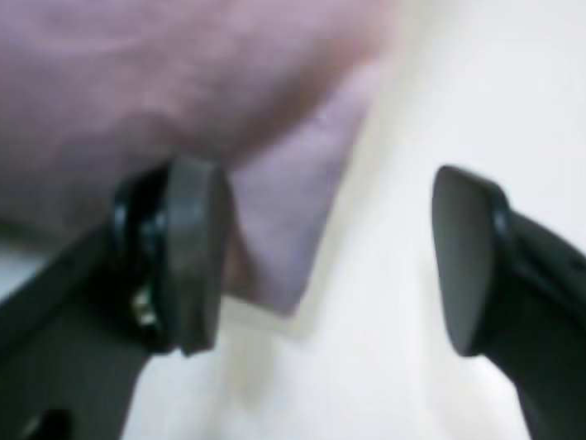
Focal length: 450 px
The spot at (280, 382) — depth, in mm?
It's about 149 mm away.
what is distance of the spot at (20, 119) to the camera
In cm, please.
Close to 13.0 cm.
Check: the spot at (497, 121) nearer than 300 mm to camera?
Yes
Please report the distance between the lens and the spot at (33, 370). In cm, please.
Roughly 6.4 cm from the viewpoint.
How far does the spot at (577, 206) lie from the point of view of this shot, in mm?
Estimated at 139 mm.
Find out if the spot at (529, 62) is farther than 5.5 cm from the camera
Yes
